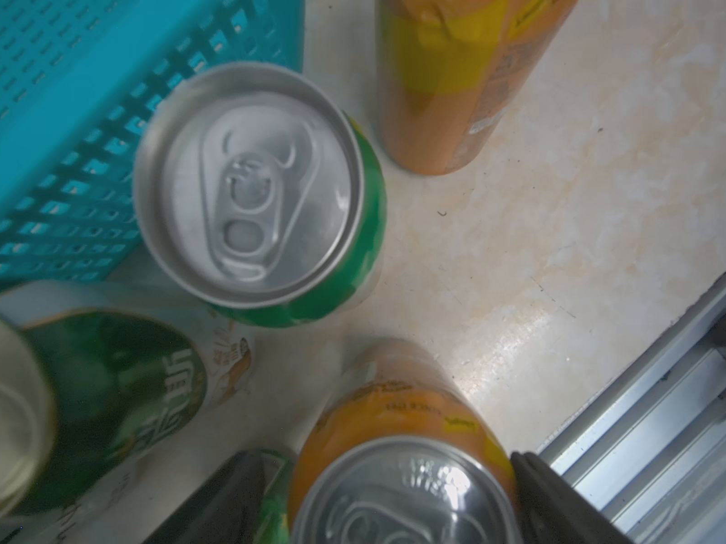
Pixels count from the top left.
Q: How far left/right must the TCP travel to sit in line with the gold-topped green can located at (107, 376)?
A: 2.9 in to the left
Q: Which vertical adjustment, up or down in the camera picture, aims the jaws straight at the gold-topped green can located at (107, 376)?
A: up
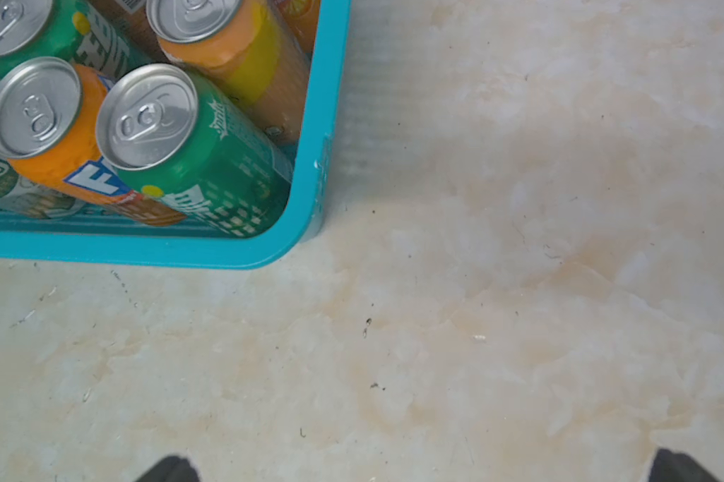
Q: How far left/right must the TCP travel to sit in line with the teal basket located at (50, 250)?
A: 7.4 in to the left
